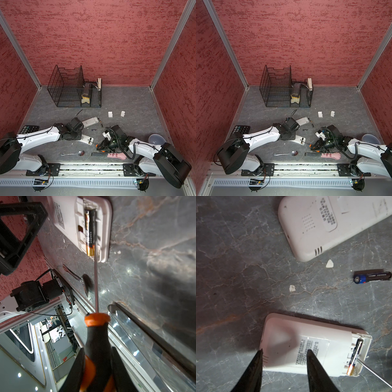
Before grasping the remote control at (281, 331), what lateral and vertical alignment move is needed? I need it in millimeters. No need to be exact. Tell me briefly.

About 2 mm to the left and 10 mm up.

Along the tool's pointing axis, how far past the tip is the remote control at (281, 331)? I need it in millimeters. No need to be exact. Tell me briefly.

Around 17 mm to go.

